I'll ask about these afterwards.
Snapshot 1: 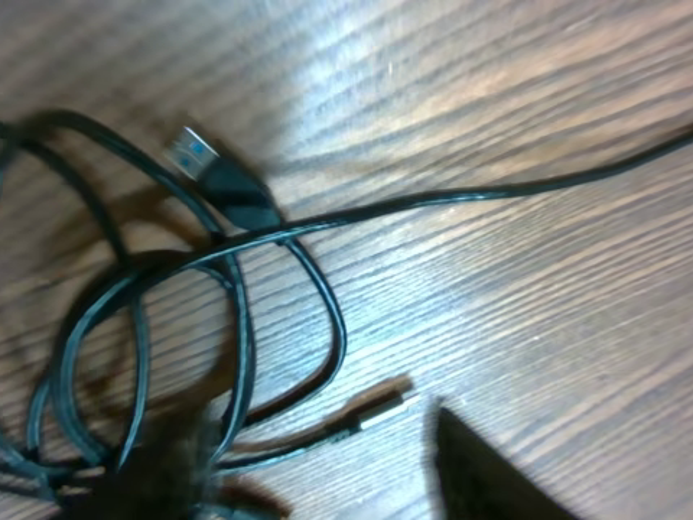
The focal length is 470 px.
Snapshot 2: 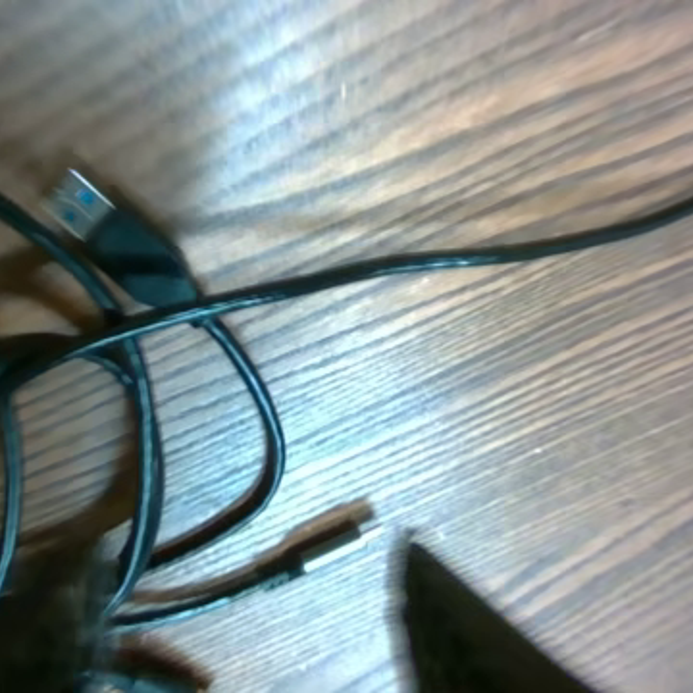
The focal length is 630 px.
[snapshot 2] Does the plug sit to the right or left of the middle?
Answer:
left
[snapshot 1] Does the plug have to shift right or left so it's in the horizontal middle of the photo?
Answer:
right
